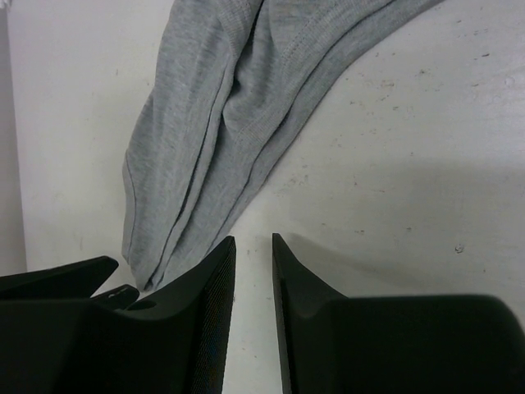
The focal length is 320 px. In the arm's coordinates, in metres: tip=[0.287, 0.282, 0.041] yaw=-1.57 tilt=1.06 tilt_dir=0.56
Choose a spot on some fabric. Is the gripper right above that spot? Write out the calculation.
Fabric: pixel (247, 69)
Going straight down, the gripper lands at: (274, 237)
Error right in the picture ≈ -0.011 m
Error up in the picture ≈ 0.083 m
Picture right, in the arm's axes = (cos(yaw), sin(yaw)) = (cos(-1.57), sin(-1.57)) = (0.001, -1.000)
Picture up, in the arm's axes = (-sin(yaw), cos(yaw)) = (1.000, 0.001)
Move = error right · picture right + error up · picture up = -0.011 · (0.001, -1.000) + 0.083 · (1.000, 0.001) = (0.083, 0.011) m
New position = tip + move = (0.287, 0.282) + (0.083, 0.011) = (0.370, 0.293) m
Distance to move = √(0.083² + 0.011²) = 0.084 m
Lined up (within 0.02 m)? 0.084 ≥ 0.02, so no
